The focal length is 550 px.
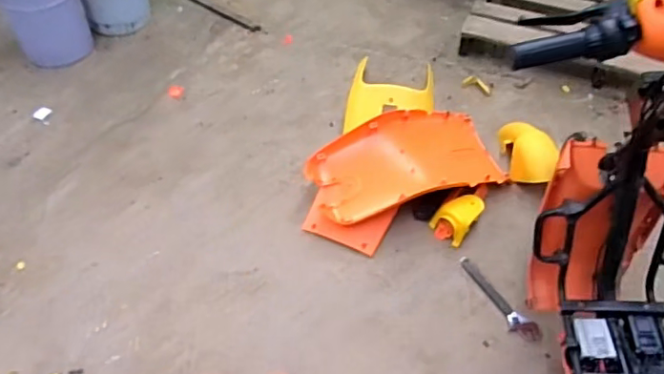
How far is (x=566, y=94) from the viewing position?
215.6cm

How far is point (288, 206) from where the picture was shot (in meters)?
1.736

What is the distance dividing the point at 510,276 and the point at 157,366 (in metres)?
1.004

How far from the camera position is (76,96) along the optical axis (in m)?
2.058

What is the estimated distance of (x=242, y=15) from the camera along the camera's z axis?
2.441 m

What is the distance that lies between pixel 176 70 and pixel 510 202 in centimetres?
135.8

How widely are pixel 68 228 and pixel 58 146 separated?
37.2cm

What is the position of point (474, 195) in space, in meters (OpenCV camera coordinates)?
(0.446, 0.025, 1.732)

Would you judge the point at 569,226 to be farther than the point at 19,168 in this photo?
No

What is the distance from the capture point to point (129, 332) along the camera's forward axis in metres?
1.462

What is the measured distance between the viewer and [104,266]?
157.7cm

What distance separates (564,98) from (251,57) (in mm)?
1243

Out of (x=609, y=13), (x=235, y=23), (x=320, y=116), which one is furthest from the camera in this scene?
(x=235, y=23)

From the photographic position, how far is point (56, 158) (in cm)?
184.2

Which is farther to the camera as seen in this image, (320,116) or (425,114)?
(320,116)

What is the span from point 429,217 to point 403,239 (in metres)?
0.131

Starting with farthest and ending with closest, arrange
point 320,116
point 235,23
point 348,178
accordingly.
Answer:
point 235,23 → point 320,116 → point 348,178

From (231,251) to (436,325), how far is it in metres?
0.622

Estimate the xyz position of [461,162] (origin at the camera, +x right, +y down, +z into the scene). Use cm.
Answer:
(39.3, -7.4, 168.5)

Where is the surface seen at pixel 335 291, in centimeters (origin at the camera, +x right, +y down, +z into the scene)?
(0.9, 29.3, 155.3)

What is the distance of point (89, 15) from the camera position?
2212mm

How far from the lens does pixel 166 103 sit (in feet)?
6.716

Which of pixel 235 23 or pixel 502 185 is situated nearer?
pixel 502 185
